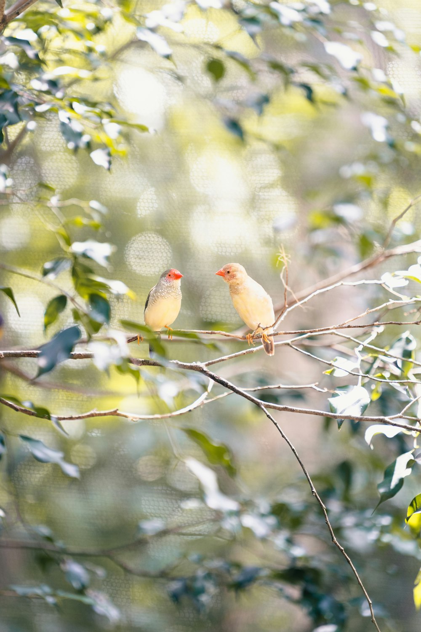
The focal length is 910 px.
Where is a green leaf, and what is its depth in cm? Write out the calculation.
Pixel: (50, 456)
Edges: (19, 435), (79, 475)
Size in pixels = √((79 − 19)² + (475 − 435)²) = 72 px
True size ≈ 7.5 cm
Distance from the camera = focal length × true size ÷ size in pixels = 910 × 7.5 ÷ 72 = 94.8 cm
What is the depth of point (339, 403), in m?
0.833
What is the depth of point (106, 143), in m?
1.025
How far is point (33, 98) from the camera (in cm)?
97.7
